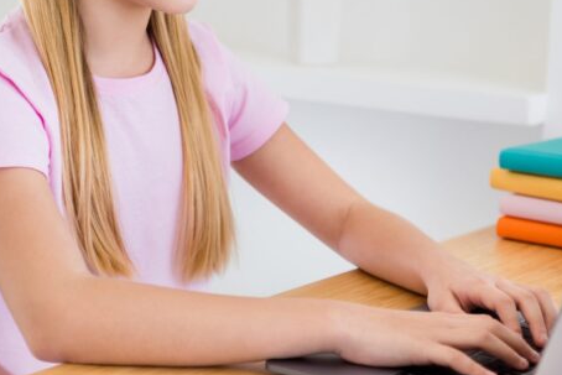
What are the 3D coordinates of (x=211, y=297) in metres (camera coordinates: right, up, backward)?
(-0.06, -0.09, -1.15)

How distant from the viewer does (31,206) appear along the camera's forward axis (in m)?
1.23

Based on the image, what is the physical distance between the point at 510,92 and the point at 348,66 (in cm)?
34

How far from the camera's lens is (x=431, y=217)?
2188mm

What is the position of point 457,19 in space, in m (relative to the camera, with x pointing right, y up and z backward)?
(0.28, 0.27, -2.15)

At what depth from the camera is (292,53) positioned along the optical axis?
7.06 feet

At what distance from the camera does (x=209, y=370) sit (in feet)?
3.66

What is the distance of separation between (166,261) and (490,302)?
0.42 metres

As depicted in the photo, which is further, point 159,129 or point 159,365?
point 159,129

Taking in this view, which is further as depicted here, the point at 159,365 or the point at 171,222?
the point at 171,222

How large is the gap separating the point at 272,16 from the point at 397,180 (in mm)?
361

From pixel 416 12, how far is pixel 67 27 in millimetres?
872

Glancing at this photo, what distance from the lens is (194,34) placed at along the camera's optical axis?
5.40 feet

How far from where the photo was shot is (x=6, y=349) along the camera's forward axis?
1.44 m

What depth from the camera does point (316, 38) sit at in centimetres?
213

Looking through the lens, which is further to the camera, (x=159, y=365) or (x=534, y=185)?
(x=534, y=185)

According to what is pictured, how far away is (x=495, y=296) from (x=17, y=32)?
1.86 feet

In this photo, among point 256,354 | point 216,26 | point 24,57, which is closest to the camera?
point 256,354

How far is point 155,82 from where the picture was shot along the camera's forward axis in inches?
60.8

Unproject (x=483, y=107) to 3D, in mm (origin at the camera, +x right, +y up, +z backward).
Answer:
(286, 114, -1935)

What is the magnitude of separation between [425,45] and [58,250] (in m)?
1.12

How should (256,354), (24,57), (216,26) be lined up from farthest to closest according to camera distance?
(216,26) > (24,57) > (256,354)

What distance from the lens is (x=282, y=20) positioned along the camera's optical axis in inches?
91.2
